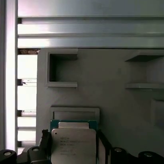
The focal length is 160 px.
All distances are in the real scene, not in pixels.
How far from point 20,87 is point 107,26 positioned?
136 millimetres

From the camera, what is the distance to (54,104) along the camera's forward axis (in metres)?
0.19

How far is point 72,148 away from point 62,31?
0.459ft

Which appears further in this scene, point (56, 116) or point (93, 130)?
point (56, 116)

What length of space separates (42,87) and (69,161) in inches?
3.57

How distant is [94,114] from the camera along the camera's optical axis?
0.18 metres

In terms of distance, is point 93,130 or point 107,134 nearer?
point 93,130

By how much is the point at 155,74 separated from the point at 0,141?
0.20 metres

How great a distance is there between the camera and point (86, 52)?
0.651 ft

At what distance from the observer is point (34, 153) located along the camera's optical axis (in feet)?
0.33

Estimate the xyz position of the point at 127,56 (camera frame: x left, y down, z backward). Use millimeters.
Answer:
(-54, -31, -199)

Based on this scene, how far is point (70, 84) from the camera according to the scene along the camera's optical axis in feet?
0.51

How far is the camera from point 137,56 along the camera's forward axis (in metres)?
0.18

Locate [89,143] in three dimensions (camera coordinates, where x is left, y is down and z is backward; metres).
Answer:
(-0.006, 0.058, -0.148)

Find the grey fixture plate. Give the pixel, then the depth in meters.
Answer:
(115, 97), 0.199 meters

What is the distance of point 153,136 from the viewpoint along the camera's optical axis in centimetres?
20.3

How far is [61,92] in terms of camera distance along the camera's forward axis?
0.19 m

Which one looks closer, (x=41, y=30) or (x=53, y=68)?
(x=53, y=68)
